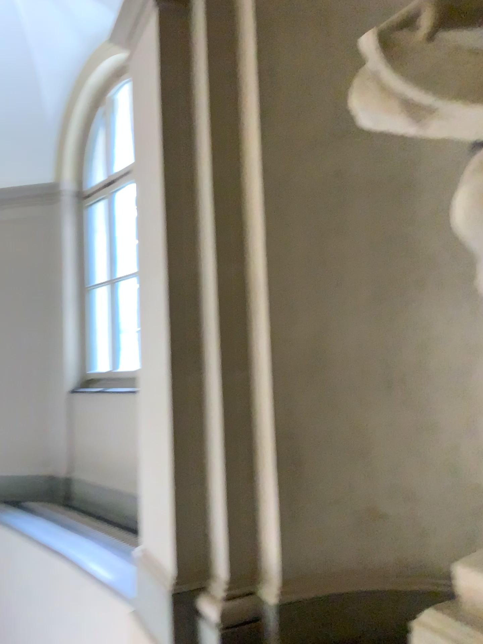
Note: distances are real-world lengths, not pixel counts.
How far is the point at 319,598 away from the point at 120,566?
1.58 meters

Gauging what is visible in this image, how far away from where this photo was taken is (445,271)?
239cm

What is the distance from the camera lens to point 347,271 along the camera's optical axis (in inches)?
97.7

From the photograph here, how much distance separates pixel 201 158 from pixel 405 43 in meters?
1.29

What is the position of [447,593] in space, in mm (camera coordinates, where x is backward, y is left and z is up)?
(-2266, -865, -1152)

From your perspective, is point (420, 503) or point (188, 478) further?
point (188, 478)

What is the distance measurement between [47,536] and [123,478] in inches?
28.6

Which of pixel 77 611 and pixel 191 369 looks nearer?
pixel 191 369

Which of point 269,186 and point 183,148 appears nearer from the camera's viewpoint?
point 269,186

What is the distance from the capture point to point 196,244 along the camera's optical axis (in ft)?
8.49

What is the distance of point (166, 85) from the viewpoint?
2660 mm

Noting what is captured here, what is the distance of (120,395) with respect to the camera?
4703 millimetres

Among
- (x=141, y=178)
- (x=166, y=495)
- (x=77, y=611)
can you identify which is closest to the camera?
(x=166, y=495)

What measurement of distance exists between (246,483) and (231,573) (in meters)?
0.39

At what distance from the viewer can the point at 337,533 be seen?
236 centimetres

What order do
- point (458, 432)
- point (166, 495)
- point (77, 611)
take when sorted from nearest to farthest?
point (458, 432) < point (166, 495) < point (77, 611)

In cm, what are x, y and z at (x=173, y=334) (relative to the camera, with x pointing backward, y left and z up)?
(-255, 33, -7)

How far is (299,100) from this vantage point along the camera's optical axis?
8.28ft

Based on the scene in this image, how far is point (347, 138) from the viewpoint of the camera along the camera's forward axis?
8.36ft

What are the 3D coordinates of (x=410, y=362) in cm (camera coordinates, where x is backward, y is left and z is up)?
(-241, -75, -19)

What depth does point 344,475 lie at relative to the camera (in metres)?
2.40

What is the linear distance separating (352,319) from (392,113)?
3.94ft

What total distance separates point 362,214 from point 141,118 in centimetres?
121
